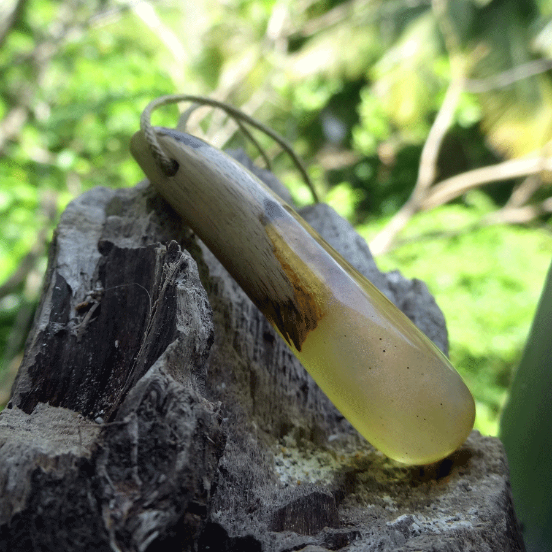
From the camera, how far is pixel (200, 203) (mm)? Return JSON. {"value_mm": 80}
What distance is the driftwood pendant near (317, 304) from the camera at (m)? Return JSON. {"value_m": 0.074}
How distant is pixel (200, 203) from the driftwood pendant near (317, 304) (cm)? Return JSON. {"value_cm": 2.0}
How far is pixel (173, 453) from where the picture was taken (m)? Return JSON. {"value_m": 0.056}
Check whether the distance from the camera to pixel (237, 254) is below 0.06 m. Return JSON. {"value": false}
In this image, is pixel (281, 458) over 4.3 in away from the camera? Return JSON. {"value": false}
